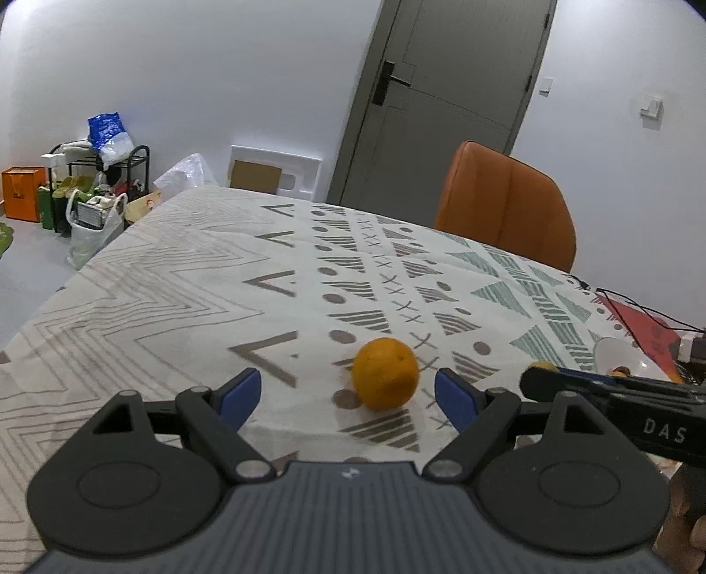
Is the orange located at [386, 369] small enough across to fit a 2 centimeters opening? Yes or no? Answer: no
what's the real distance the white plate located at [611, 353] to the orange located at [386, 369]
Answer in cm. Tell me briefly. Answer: The white plate located at [611, 353] and the orange located at [386, 369] are 27.6 centimeters apart.
